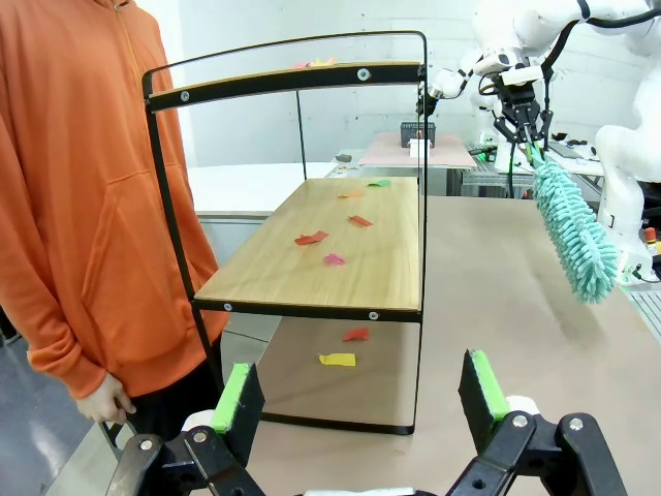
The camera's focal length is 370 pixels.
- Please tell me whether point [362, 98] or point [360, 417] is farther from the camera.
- Point [362, 98]
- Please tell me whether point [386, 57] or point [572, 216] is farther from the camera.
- Point [386, 57]
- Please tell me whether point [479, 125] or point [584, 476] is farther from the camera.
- Point [479, 125]
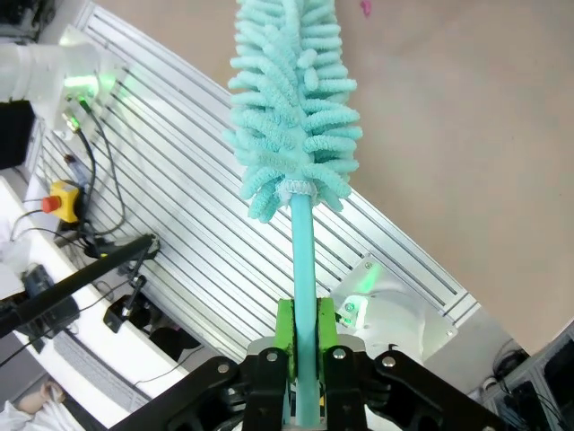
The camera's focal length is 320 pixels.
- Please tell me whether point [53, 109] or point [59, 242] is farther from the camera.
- Point [59, 242]
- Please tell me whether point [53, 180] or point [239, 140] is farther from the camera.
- Point [53, 180]
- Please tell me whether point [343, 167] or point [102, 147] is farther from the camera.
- Point [102, 147]
